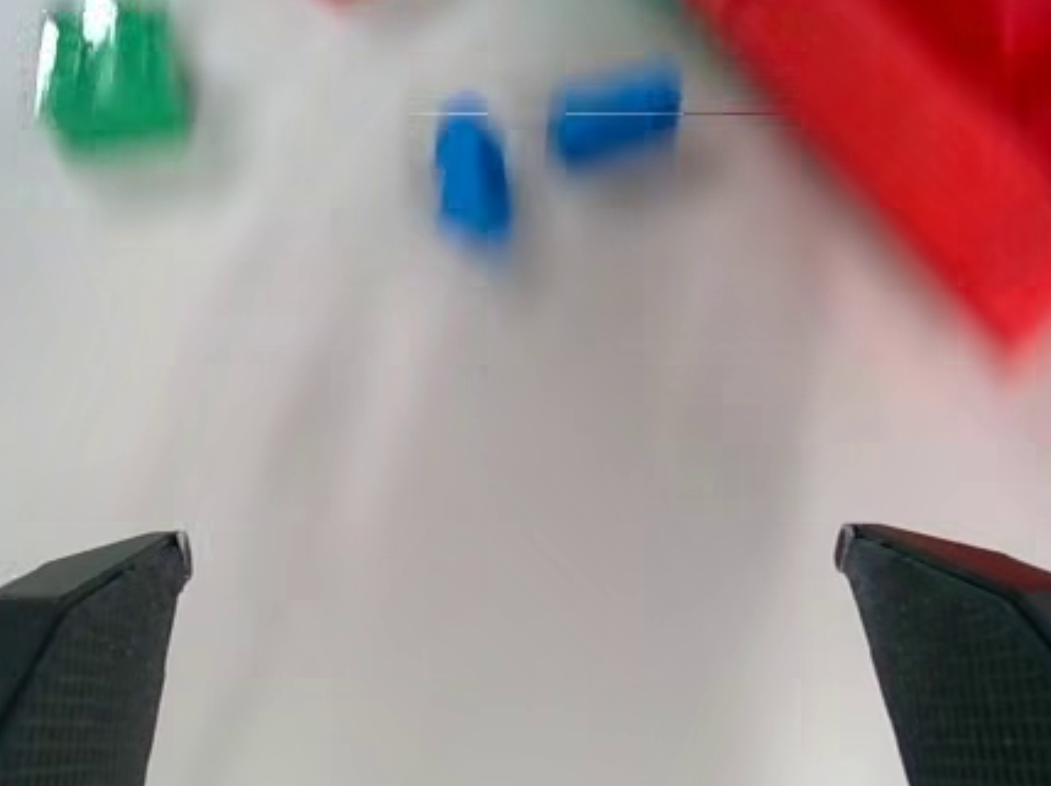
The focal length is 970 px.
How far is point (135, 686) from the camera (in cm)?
9.1
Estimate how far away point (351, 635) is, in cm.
19.8
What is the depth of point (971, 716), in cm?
8.0
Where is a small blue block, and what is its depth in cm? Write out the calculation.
Pixel: (616, 113)
Opposite edges: (550, 132), (683, 96)
Apparent span = sqrt((683 - 550)^2 + (132 - 96)^2) = 138 px
Physical span: about 3.6 cm
Distance = focal length * physical span / apparent span = 970 * 3.6 / 138 = 25.3 cm
